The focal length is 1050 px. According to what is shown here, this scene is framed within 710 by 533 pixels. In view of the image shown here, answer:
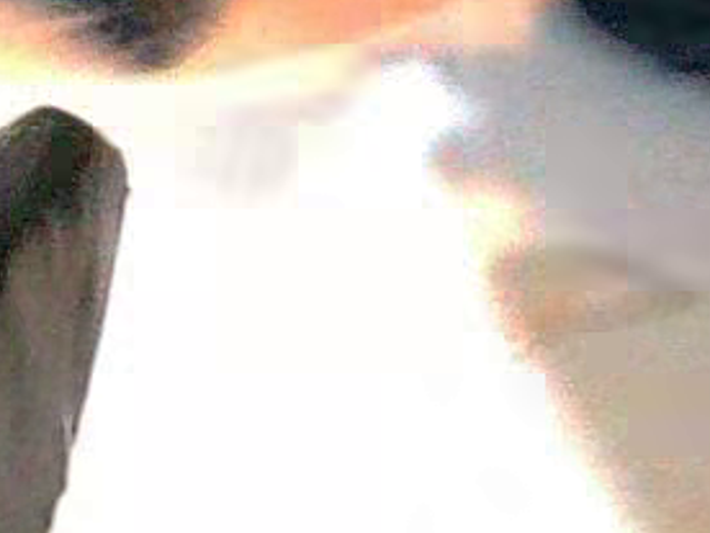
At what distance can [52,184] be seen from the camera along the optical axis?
0.285 ft

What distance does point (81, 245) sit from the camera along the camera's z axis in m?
0.091

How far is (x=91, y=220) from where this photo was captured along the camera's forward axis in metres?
0.095

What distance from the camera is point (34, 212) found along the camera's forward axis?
8.2 centimetres
